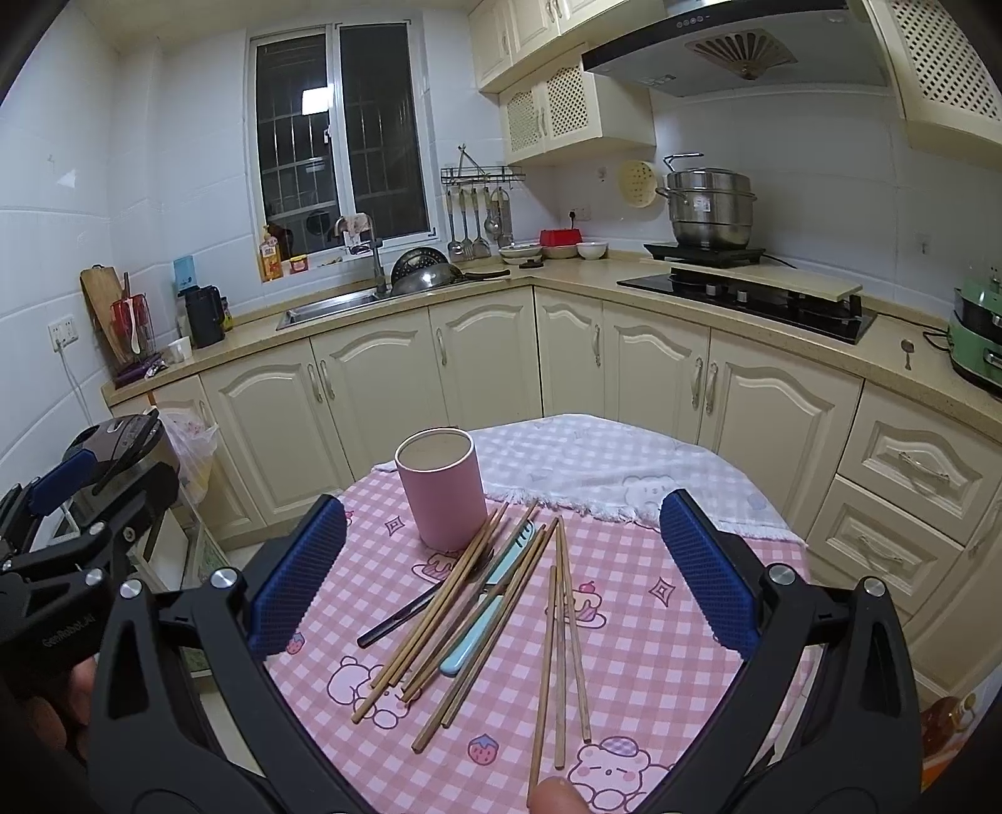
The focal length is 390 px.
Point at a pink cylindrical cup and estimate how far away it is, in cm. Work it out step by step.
Position in the image: (433, 456)
Edge pixels: (408, 501), (480, 478)
Span in pixels = √((480 − 408)² + (501 − 478)²) = 76 px
Actual span ≈ 7.5 cm
Depth = focal length × actual span / span in pixels = 390 × 7.5 / 76 = 38.5 cm
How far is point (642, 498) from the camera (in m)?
0.42
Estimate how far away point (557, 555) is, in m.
0.36
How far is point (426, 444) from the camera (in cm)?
41.1
